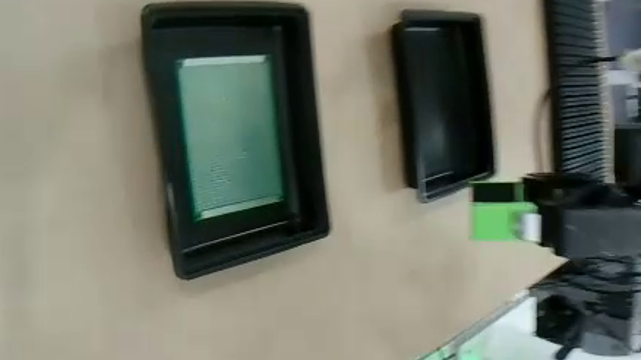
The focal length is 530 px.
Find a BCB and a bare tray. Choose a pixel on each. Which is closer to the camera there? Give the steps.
BCB: pixel (229, 135), depth ≈ 40.0 cm
Bare tray: pixel (442, 104), depth ≈ 57.5 cm
Comparison: 40.0 < 57.5
Closer: BCB
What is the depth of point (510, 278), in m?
0.808
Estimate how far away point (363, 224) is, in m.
0.541
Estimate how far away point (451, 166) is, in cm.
59.7
